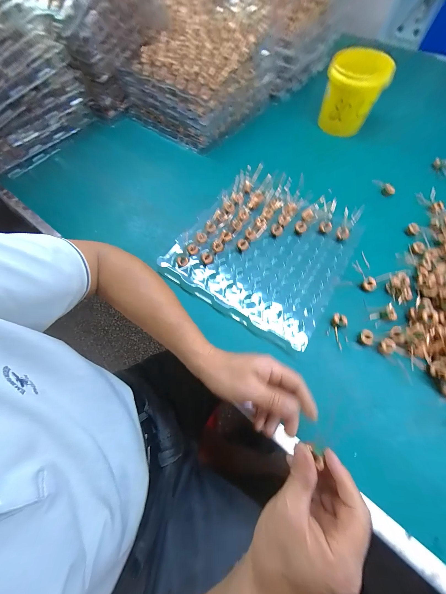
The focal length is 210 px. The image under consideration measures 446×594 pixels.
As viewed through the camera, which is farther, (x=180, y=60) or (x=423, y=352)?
(x=180, y=60)

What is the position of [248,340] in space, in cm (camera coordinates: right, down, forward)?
(4.2, 7.2, 35.0)

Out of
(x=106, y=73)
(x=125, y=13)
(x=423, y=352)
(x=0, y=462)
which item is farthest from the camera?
(x=106, y=73)

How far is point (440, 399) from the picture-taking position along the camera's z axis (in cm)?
29.3

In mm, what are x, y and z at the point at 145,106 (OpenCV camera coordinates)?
(-204, -503, 553)

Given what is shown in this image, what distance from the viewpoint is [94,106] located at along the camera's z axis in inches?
22.81

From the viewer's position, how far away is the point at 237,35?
48.4 cm

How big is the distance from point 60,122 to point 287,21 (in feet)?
2.07

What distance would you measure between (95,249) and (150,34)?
60.3 cm

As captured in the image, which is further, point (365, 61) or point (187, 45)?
point (187, 45)

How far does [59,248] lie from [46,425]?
19.6 centimetres

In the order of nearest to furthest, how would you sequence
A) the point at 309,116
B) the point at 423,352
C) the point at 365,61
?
the point at 423,352 → the point at 365,61 → the point at 309,116

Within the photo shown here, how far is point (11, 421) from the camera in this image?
182 millimetres

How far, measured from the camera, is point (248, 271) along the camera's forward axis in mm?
381

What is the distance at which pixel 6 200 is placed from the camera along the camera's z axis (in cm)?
47.4

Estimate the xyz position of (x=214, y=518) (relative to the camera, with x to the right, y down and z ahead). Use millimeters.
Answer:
(-14, 361, 342)

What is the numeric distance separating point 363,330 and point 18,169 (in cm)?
81.6

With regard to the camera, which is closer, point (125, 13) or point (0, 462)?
point (0, 462)

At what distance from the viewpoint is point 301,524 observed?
0.18 m

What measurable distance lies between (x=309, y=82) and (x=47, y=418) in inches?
37.97

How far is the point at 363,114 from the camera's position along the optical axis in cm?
50.3

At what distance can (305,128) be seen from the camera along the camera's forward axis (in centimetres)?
66.8

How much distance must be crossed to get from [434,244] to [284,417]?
0.41 metres
